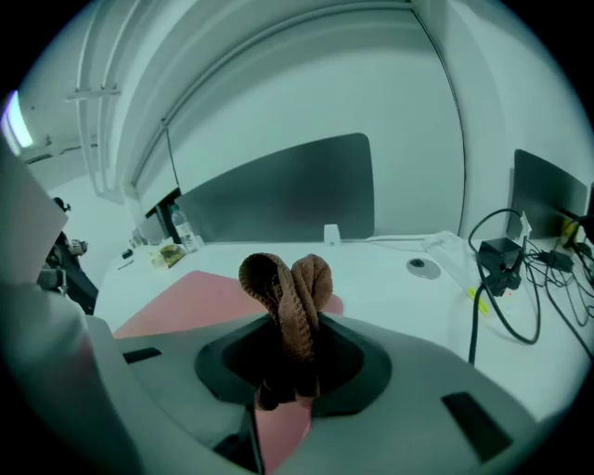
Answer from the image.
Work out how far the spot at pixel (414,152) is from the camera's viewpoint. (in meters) ~0.374 meters.
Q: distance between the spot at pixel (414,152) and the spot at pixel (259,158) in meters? ~0.540 meters.
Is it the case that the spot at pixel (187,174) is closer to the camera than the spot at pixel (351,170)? No.
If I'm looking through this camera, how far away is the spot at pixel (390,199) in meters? ~0.480 meters.
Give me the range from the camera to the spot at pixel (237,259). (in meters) ~0.395 meters.
